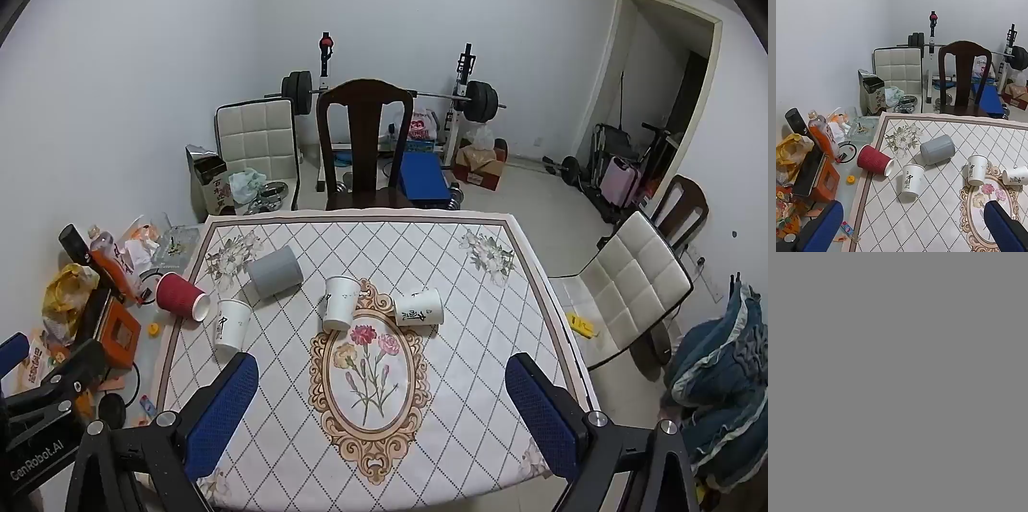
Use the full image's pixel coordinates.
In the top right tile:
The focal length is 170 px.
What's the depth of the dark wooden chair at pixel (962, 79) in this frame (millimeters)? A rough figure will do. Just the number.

1230

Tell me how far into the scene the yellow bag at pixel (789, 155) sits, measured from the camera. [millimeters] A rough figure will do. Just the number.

454

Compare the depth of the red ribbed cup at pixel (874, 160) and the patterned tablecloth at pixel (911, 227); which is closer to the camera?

patterned tablecloth

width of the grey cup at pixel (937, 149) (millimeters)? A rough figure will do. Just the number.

119

